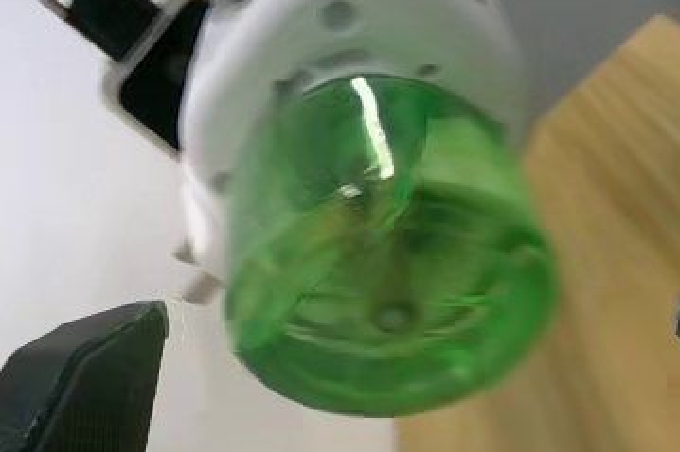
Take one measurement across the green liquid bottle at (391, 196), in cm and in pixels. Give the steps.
True size ~ 5.4 cm
Edges: (391, 78), (391, 415)
Size in the image = 415 - 78 = 337 px
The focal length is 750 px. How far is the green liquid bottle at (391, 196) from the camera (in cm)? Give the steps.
Depth = focal length * true size / size in the image = 750 * 5.4 / 337 = 12.0 cm
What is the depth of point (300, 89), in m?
0.124
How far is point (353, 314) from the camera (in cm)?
11.3
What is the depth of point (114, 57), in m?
0.209
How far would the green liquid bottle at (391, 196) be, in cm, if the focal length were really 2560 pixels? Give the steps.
Depth = focal length * true size / size in the image = 2560 * 5.4 / 337 = 41.0 cm
